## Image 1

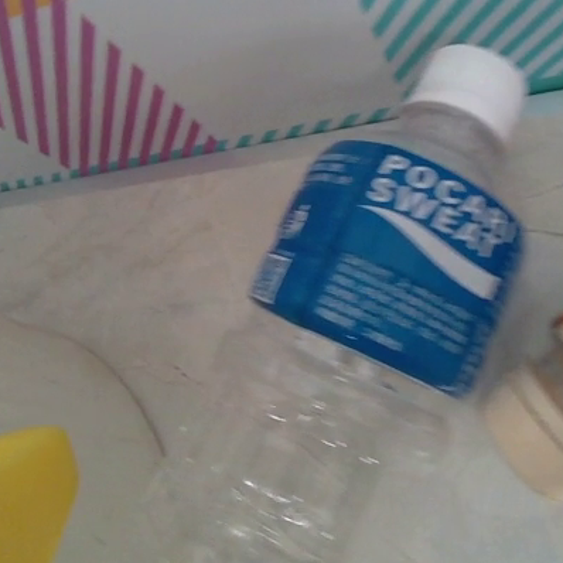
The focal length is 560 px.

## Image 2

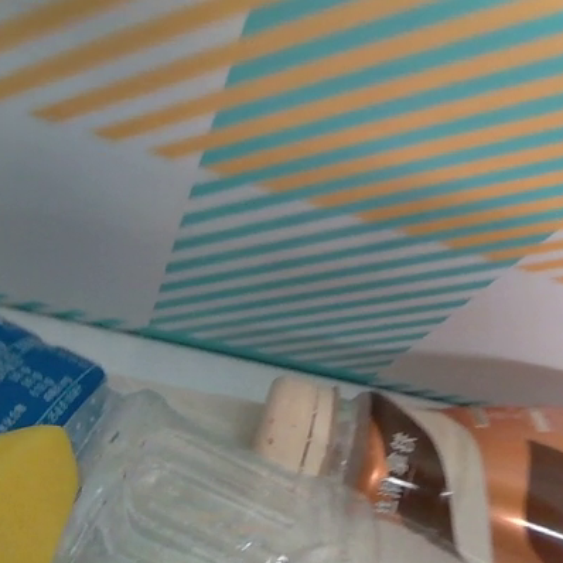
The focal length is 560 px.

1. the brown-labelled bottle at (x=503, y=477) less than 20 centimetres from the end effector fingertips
Yes
